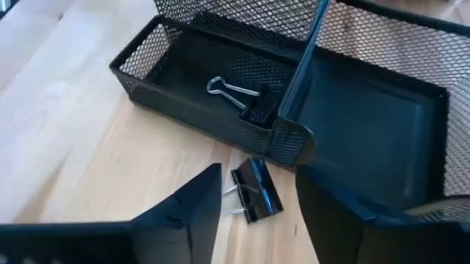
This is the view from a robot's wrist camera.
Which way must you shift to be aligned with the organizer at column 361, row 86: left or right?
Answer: Right
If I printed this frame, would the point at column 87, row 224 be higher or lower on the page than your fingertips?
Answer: Lower
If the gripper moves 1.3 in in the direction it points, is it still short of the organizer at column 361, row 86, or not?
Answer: Yep
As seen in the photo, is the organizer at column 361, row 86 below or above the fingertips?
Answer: Above
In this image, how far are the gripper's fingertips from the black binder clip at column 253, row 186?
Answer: Approximately 0.034 m
